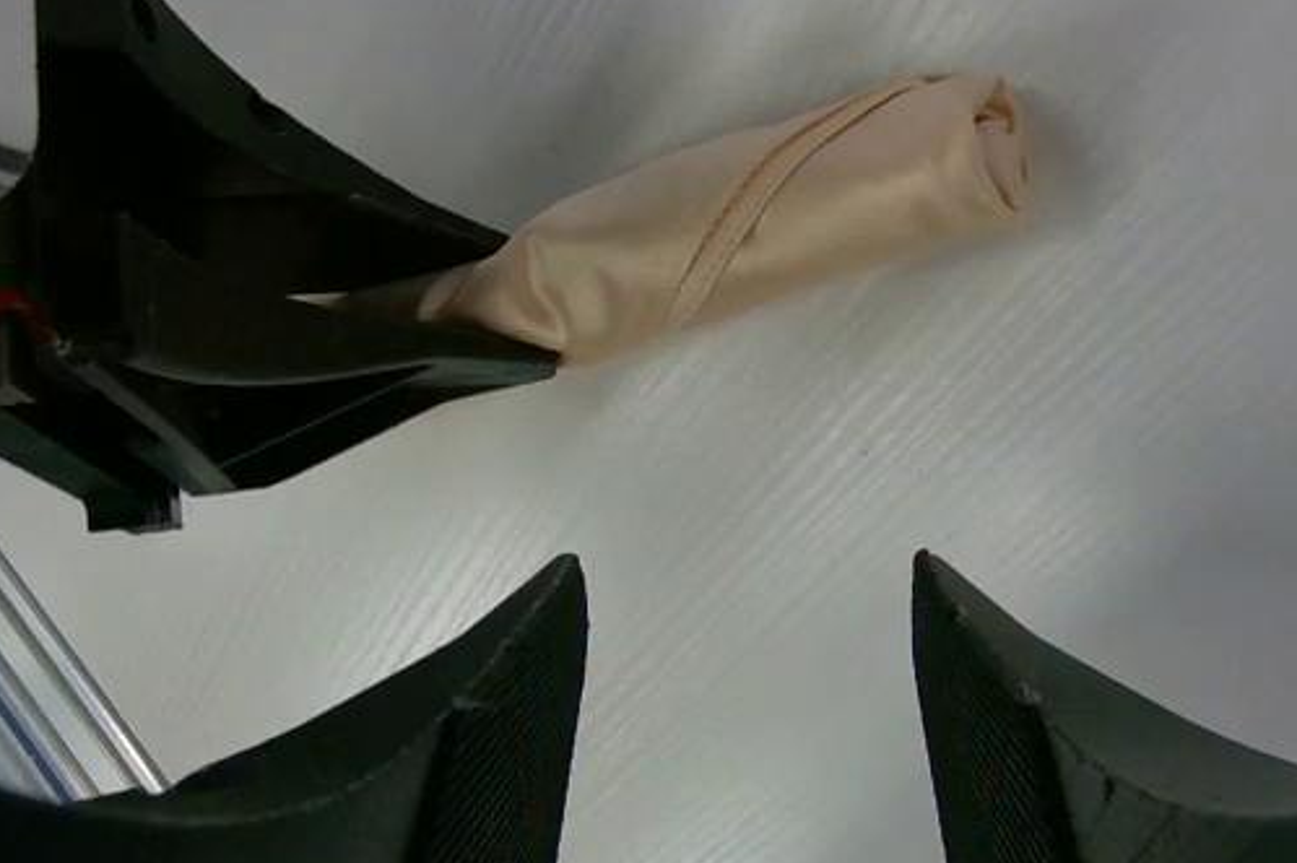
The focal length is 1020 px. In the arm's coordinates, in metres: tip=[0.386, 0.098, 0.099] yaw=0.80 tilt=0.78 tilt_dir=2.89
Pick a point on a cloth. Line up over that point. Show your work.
Cloth: pixel (895, 172)
Where the gripper would land: (924, 446)
Offset right in the picture ≈ 0.001 m
Offset up in the picture ≈ 0.059 m
Picture right, in the arm's axes = (cos(yaw), sin(yaw)) = (cos(0.80), sin(0.80)) = (0.697, 0.717)
Picture up, in the arm's axes = (-sin(yaw), cos(yaw)) = (-0.717, 0.697)
Move = offset right × picture right + offset up × picture up = 0.001 × (0.697, 0.717) + 0.059 × (-0.717, 0.697) = (-0.042, 0.042) m
Target = tip + move = (0.386, 0.098) + (-0.042, 0.042) = (0.344, 0.140) m
Distance to move = √((-0.042)² + 0.042²) = 0.059 m
Already lined up (within 0.02 m)? 0.059 ≥ 0.02, so no
